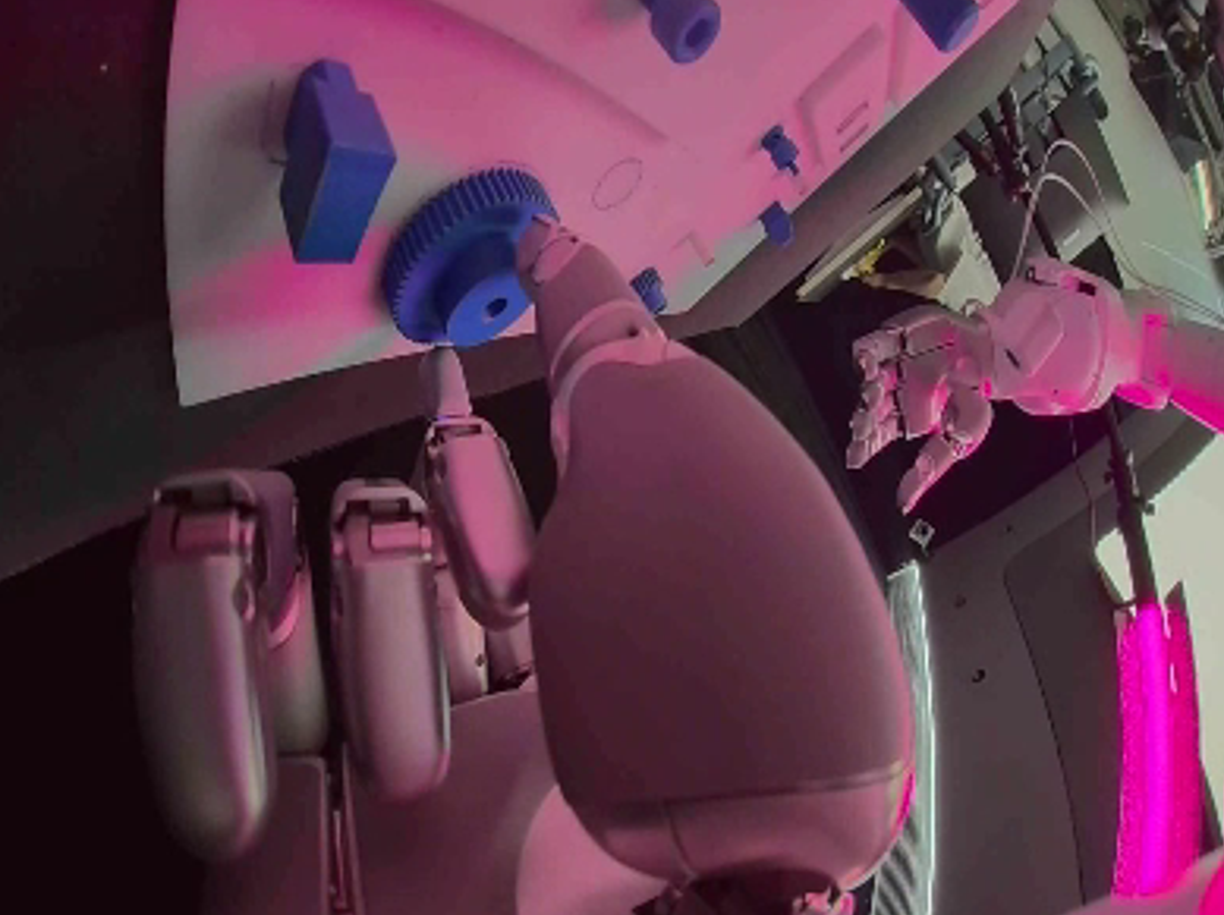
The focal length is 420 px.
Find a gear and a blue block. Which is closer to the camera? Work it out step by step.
Gear: at (467, 259), depth ≈ 11.8 cm
Blue block: at (331, 158), depth ≈ 5.6 cm
Compare the depths: 5.6 < 11.8
Answer: blue block
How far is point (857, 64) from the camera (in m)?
0.139
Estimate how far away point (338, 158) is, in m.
0.057
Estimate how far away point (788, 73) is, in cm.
13.8
